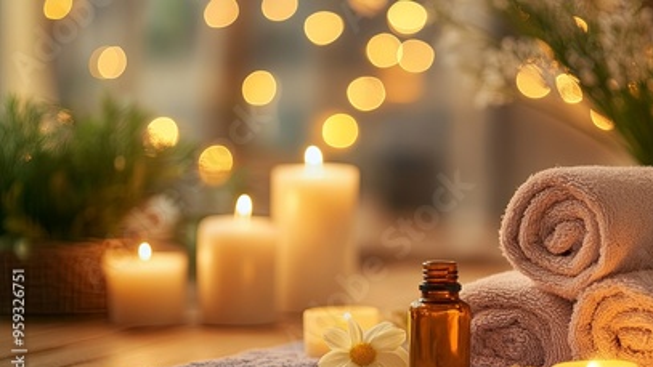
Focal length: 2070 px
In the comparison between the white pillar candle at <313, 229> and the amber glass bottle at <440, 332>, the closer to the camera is the amber glass bottle.
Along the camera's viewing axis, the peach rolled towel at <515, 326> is 1.3 meters out.
